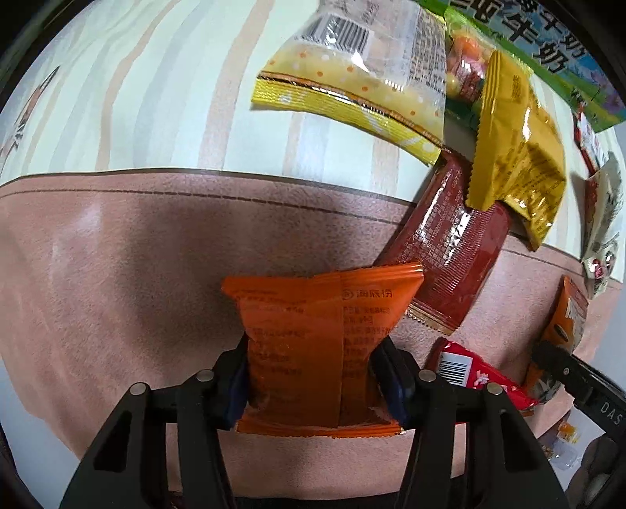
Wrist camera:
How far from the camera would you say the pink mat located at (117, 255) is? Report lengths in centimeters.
10.1 cm
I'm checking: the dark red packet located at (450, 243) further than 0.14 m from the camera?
No
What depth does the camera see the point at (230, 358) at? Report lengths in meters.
0.082 m
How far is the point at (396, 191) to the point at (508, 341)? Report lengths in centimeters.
13.2 cm
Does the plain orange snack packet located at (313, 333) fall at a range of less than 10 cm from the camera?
Yes
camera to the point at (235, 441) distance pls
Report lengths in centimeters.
13.5 cm
